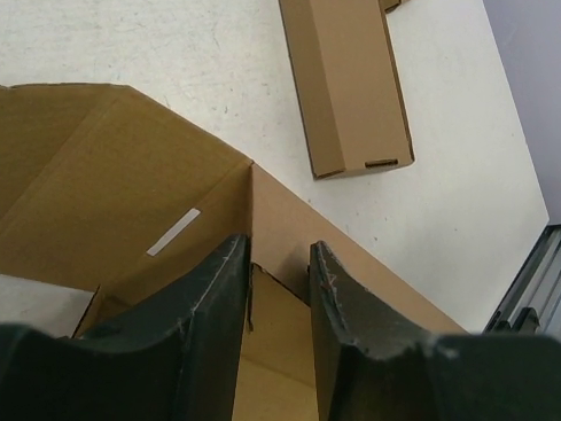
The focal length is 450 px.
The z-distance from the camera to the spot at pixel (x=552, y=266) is 584 mm.
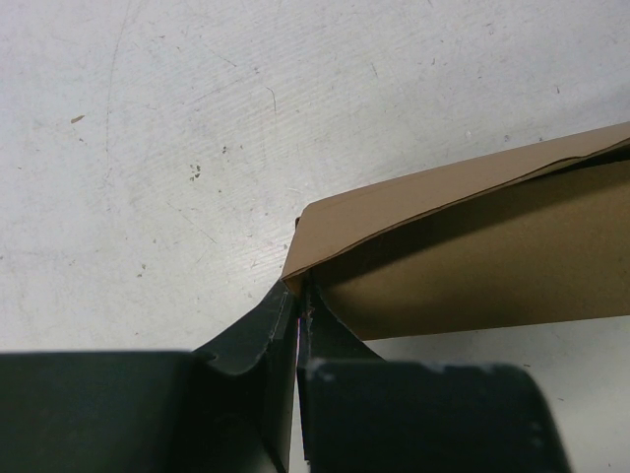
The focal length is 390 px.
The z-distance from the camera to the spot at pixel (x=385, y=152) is 238 mm.
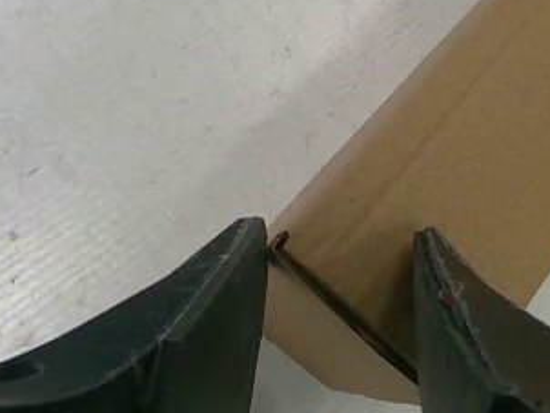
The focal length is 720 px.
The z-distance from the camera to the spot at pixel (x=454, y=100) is 159 mm.
